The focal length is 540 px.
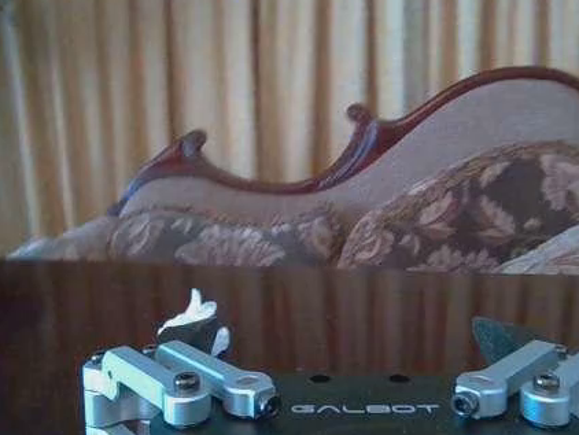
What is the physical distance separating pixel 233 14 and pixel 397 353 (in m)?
2.121

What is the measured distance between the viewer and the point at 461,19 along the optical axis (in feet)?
6.933

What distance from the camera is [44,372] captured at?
0.414 m

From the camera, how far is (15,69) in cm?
251.2

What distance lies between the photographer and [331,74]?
7.396ft

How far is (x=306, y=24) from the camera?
87.74 inches

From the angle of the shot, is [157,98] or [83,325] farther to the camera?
[157,98]

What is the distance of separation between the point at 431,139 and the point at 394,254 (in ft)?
1.418

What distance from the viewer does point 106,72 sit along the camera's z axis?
8.034 feet

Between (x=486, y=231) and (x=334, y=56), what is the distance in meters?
1.129

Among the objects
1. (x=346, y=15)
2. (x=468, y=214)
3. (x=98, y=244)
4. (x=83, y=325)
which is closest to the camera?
(x=83, y=325)

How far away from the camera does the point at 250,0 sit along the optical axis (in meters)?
2.240

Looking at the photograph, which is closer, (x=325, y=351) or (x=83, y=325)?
(x=325, y=351)

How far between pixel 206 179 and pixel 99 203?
37.17 inches

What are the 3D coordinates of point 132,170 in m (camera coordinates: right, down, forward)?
(-0.724, -0.218, 2.529)

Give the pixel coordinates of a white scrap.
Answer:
[191,313]

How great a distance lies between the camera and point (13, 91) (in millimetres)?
2539

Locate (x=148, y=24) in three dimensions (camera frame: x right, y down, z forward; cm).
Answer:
(-61.3, -84.9, 236.2)
